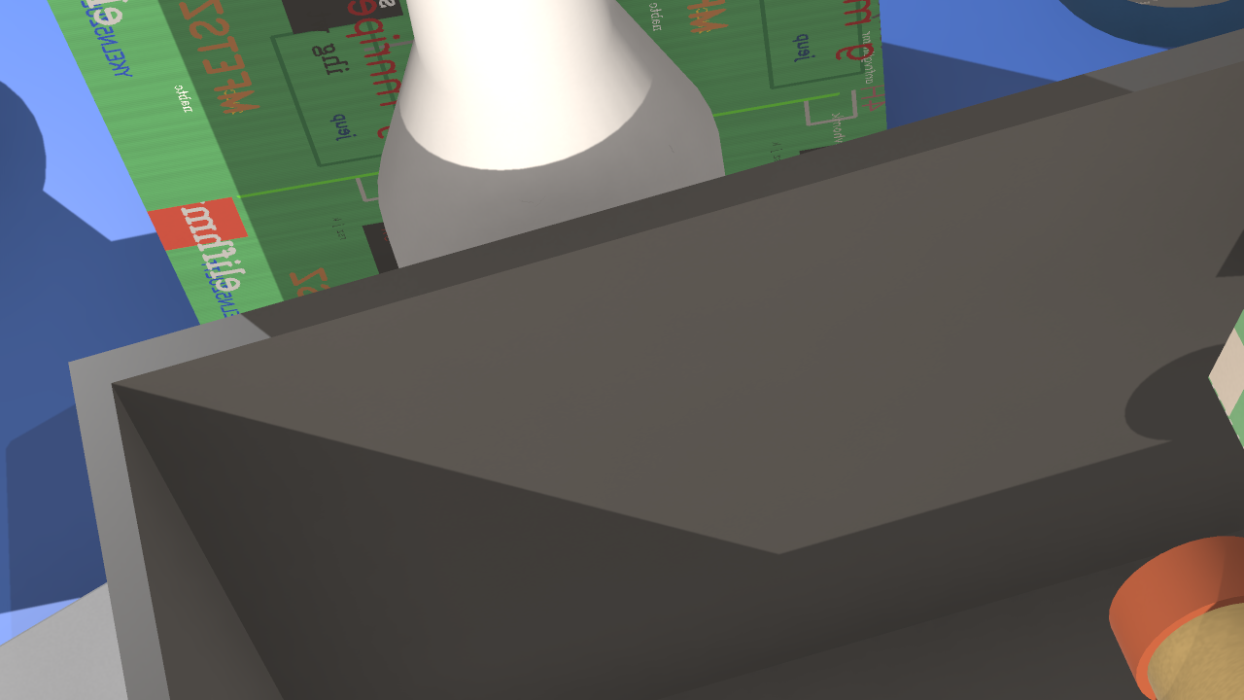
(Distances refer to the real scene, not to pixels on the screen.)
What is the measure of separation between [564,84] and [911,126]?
55mm

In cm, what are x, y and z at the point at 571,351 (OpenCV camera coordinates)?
(-0.8, 0.0, 45.0)

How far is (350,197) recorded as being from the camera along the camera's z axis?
0.580m

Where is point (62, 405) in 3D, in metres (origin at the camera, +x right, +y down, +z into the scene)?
(-0.127, 0.013, 0.627)

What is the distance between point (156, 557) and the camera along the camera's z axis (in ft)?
1.379

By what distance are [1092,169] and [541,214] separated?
3.52 inches

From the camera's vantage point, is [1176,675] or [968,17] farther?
[968,17]

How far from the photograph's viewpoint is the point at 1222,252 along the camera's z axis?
0.477 metres

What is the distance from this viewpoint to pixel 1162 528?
1.844ft

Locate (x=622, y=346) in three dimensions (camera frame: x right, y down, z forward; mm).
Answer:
(0, -1, 453)

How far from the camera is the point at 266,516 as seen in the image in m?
0.469

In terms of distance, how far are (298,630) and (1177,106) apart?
186 mm

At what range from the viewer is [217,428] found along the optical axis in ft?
1.451

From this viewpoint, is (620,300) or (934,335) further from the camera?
(934,335)

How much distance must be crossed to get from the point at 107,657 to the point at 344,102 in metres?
0.123

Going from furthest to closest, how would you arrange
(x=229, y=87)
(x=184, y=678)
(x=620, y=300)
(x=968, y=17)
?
1. (x=968, y=17)
2. (x=229, y=87)
3. (x=620, y=300)
4. (x=184, y=678)

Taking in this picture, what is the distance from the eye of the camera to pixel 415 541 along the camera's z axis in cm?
48.8

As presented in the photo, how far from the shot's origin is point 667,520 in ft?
1.660

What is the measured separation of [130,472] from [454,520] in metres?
0.082

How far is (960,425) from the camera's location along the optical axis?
504mm

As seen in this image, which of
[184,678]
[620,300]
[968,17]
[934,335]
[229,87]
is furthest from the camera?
[968,17]

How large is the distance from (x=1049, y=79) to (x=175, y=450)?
0.273 meters

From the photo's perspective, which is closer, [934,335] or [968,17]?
[934,335]
